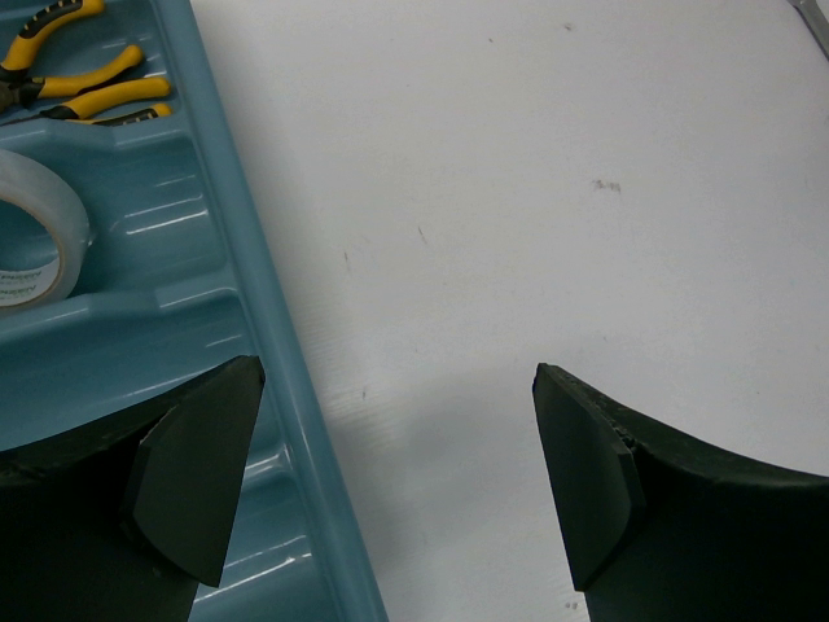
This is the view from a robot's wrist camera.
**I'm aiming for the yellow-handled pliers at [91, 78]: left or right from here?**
Looks like left.

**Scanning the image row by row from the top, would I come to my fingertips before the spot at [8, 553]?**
Yes.

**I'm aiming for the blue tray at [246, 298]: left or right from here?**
Looks like left.

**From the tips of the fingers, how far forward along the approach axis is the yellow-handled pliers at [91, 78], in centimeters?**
It's 30 cm.

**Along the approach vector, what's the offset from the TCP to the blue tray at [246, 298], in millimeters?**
116 mm ahead.

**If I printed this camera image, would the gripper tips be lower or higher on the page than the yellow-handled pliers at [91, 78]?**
In the camera image, the gripper tips appear lower than the yellow-handled pliers at [91, 78].

